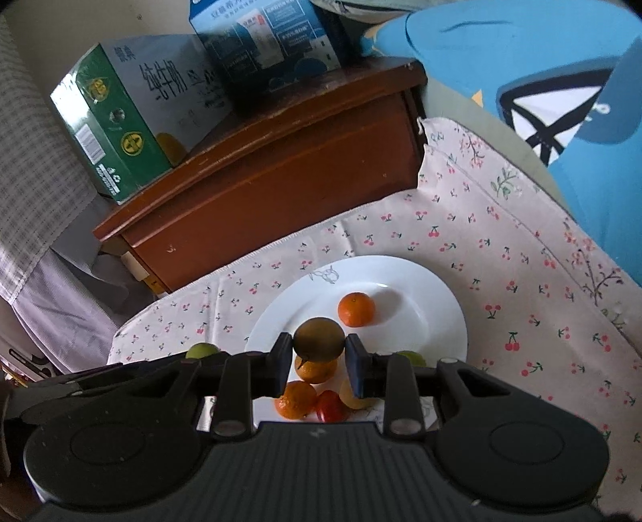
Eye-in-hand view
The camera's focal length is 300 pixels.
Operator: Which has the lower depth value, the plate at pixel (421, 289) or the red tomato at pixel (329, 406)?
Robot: red tomato
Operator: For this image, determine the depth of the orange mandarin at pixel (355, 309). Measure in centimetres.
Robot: 25.4
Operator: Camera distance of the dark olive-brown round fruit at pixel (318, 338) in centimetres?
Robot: 13.7
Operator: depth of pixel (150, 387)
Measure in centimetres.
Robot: 7.1
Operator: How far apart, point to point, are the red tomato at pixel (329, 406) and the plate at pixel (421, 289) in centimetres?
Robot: 12.9
